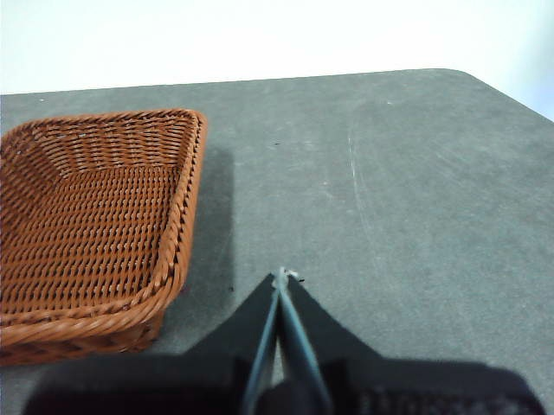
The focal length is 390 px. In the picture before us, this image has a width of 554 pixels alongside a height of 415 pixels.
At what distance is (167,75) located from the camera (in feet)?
2.275

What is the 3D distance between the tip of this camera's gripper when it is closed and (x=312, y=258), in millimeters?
192

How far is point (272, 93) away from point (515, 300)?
489mm

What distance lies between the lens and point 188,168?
30.6 cm

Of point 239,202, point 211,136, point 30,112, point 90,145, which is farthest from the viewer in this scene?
point 30,112

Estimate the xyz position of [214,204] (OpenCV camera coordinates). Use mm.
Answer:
(-68, -2, 378)

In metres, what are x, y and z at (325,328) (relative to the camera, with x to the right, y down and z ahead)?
(0.010, 0.029, 0.091)

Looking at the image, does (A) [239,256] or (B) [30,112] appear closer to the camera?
(A) [239,256]

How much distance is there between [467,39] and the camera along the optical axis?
716 millimetres

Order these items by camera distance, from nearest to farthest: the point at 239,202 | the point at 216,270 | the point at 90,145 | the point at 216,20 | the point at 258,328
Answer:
the point at 258,328 < the point at 216,270 < the point at 239,202 < the point at 90,145 < the point at 216,20

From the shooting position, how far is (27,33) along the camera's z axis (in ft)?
2.065

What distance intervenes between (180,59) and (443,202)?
0.518 m

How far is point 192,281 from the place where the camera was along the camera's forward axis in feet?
0.963

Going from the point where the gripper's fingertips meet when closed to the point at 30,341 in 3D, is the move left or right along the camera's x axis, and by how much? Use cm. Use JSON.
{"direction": "left", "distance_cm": 12.2}

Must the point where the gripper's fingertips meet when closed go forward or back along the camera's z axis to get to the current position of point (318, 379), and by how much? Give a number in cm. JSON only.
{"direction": "back", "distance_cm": 5.0}

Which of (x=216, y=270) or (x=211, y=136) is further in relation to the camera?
(x=211, y=136)

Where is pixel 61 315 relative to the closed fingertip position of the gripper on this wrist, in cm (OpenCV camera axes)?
(-11.1, 2.4, 7.0)

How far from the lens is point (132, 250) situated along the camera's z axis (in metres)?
0.306

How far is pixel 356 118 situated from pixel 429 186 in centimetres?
19.3

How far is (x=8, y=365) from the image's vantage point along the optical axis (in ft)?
0.763

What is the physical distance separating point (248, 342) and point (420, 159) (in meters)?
0.407

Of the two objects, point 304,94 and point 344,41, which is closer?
point 304,94

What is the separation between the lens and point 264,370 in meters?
0.094

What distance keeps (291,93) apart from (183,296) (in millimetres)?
453

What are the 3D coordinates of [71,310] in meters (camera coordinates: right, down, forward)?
(-0.105, 0.052, 0.194)

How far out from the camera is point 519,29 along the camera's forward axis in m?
0.716

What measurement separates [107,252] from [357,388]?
29.3cm
